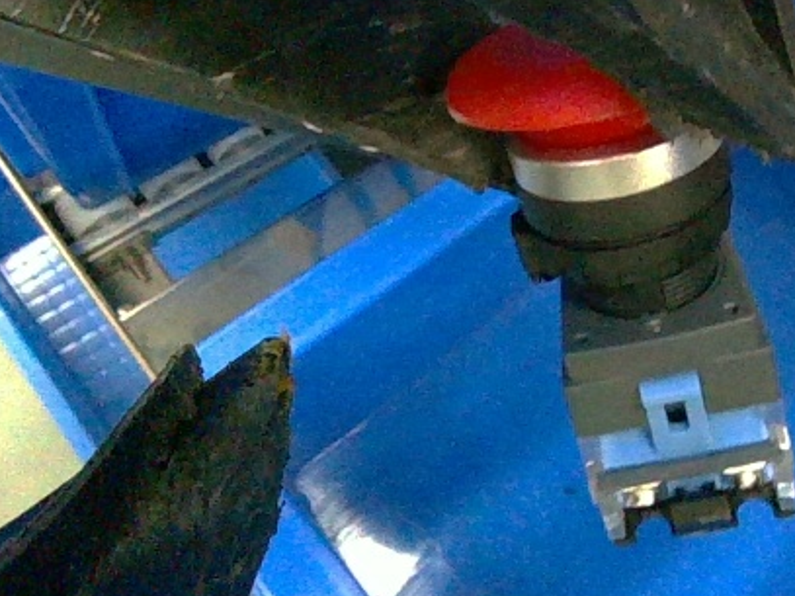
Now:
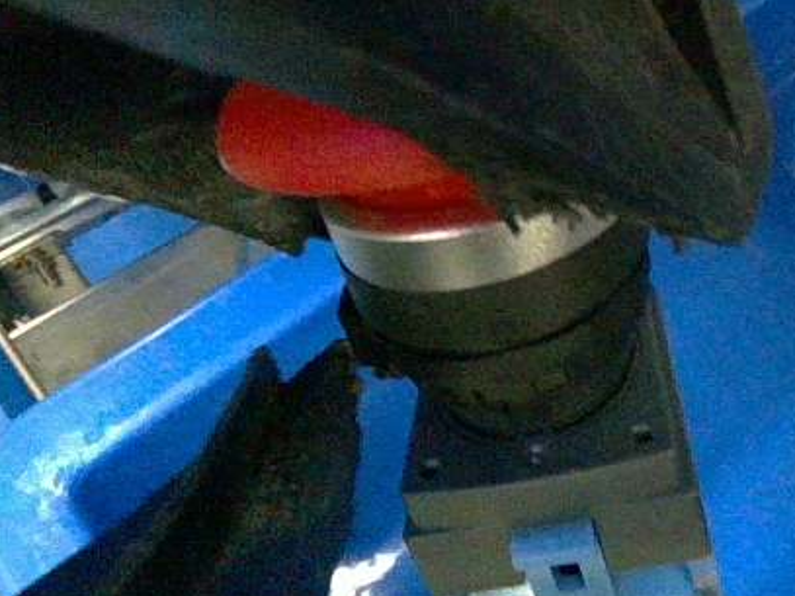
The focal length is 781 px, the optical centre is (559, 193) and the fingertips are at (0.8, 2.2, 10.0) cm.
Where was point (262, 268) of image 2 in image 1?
[367, 239]
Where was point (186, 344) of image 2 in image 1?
[311, 294]
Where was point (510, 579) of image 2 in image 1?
[635, 422]
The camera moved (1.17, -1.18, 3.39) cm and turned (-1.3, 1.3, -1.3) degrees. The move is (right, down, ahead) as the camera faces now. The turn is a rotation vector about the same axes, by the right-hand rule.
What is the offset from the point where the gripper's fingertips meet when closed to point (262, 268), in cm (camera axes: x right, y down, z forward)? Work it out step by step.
Same point in image 1: (367, 239)
Lens distortion: small
With the camera's turn undone = (367, 239) rotated by (1.3, -1.3, 1.3) degrees = (348, 217)
Disparity in x = 348 - 262 = 86 px
Pixels from centre = 348 - 559 = -211 px
Depth = (focal length * move right - pixels from centre * move ahead) / disparity = (781 * 1.17 - (-211) * 3.39) / 86 = (913.77 - (-715.29)) / 86 = 1629.06 / 86 = 18.9 cm
Right of the camera = (x - centre x) * depth / focal length = (262 - 559) * 18.9 / 781 = -7.2 cm
Down from the camera = (y - centre y) * depth / focal length = (268 - 193) * 18.9 / 781 = 1.8 cm
From the fingertips = (right, down, depth) - fingertips = (-7.2, 1.8, 18.9) - (0.8, 2.2, 10.0) = (-8.0, -0.4, 8.9) cm
Would closing now pinch that exact spot? no
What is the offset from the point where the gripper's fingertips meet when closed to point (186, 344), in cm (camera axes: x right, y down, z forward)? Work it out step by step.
Same point in image 1: (311, 294)
Lens distortion: small
With the camera's turn undone = (311, 294) rotated by (1.3, -1.3, 1.3) degrees = (290, 271)
Disparity in x = 290 - 186 = 104 px
Pixels from centre = 290 - 559 = -269 px
Depth = (focal length * move right - pixels from centre * move ahead) / disparity = (781 * 1.17 - (-269) * 3.39) / 104 = (913.77 - (-911.91)) / 104 = 1825.68 / 104 = 17.6 cm
Right of the camera = (x - centre x) * depth / focal length = (186 - 559) * 17.6 / 781 = -8.4 cm
Down from the camera = (y - centre y) * depth / focal length = (344 - 193) * 17.6 / 781 = 3.4 cm
From the fingertips = (right, down, depth) - fingertips = (-8.4, 3.4, 17.6) - (0.8, 2.2, 10.0) = (-9.2, 1.2, 7.6) cm
Would closing now pinch that exact spot? no
